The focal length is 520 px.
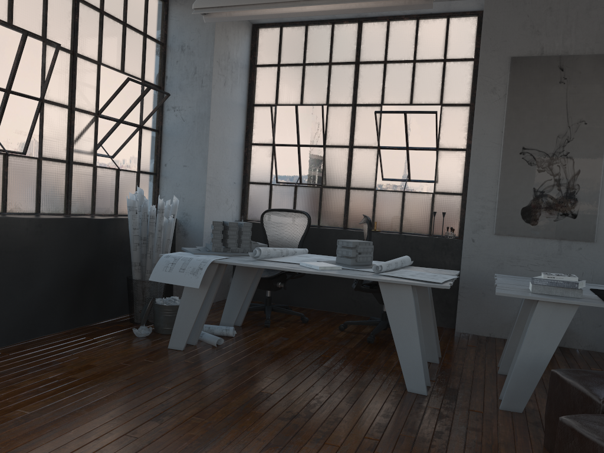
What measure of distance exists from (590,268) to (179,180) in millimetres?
4045

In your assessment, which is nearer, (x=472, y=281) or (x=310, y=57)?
(x=472, y=281)

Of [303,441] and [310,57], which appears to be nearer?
[303,441]

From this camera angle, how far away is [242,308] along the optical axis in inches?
185

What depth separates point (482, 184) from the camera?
4.96 metres

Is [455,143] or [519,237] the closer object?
[519,237]

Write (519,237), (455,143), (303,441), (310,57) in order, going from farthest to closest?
(310,57) → (455,143) → (519,237) → (303,441)

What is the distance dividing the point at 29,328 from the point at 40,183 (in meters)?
1.14

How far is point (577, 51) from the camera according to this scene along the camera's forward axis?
4650 mm

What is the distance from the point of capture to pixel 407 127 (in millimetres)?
5305

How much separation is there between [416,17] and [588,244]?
281cm

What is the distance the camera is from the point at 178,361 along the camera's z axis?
3.58 meters

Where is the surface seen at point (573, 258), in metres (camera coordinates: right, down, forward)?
(2.45, 0.16, 4.72)

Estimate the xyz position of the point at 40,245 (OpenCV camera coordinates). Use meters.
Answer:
(-1.93, 0.03, 3.86)

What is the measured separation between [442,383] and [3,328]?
3031 millimetres

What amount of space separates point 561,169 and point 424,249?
1454 millimetres

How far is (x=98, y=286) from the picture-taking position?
4.48 m

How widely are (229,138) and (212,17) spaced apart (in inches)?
63.9

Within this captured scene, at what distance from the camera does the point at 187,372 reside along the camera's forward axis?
3362 mm

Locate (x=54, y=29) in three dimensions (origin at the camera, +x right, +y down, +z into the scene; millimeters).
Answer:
(-1964, -1677, 4149)

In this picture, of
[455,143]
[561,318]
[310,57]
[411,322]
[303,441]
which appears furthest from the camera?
[310,57]

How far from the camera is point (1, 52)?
143 inches

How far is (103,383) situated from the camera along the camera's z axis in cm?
306
